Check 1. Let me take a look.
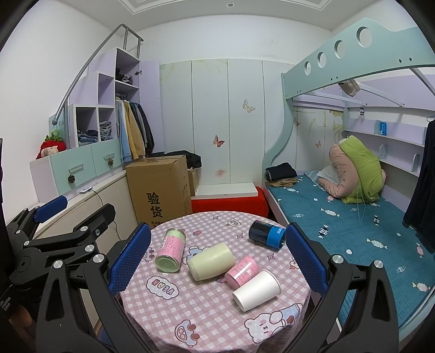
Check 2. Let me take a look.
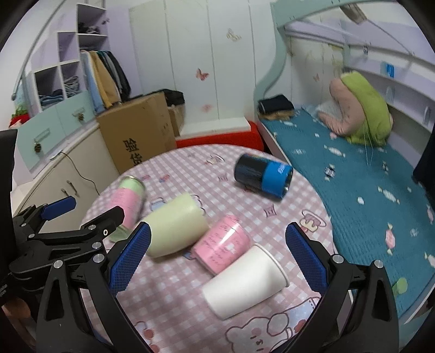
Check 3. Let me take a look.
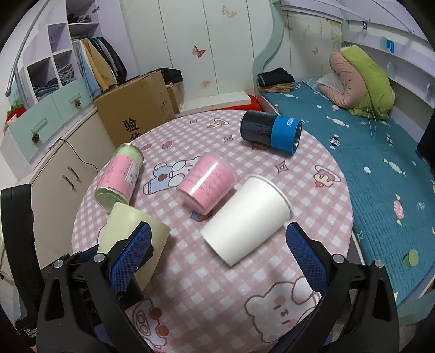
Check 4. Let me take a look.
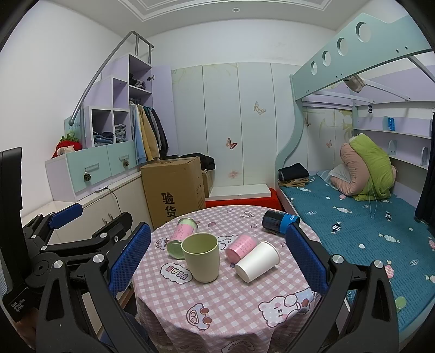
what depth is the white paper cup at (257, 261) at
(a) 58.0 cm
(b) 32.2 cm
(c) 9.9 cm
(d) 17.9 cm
b
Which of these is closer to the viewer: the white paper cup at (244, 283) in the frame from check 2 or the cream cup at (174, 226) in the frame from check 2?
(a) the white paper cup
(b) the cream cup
a
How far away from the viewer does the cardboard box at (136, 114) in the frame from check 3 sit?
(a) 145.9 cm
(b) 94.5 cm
b
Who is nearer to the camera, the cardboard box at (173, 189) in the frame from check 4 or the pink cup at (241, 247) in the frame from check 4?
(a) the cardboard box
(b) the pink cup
b
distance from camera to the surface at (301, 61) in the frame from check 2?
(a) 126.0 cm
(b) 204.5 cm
a
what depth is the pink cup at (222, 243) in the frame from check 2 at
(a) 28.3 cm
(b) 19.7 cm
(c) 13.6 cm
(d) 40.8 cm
b
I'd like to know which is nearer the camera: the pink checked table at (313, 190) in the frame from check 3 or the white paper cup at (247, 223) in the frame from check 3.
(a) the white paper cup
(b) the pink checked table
a
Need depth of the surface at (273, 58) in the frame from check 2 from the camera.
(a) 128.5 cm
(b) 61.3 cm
a
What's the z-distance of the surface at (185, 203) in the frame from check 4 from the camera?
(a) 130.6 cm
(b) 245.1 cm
a
